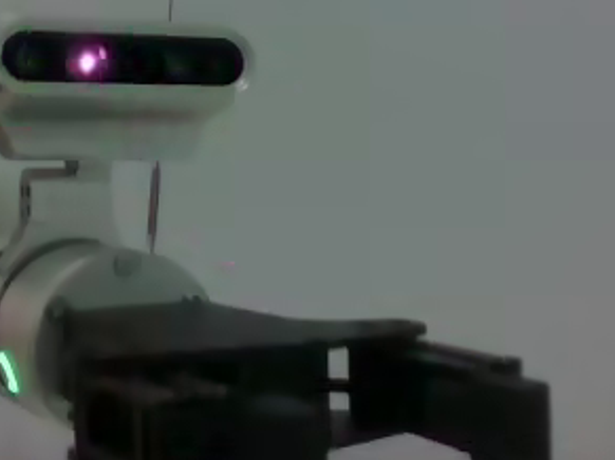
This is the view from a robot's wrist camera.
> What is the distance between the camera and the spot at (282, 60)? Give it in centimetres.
72.0 cm.
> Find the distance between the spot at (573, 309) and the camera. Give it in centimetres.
77.9 cm.
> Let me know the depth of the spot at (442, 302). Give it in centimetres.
76.5 cm.
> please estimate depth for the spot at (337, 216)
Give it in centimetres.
74.4 cm.
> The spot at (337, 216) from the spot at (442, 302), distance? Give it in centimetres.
8.3 cm.
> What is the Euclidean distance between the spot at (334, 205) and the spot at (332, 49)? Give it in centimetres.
9.1 cm.
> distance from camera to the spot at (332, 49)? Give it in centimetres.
72.4 cm.
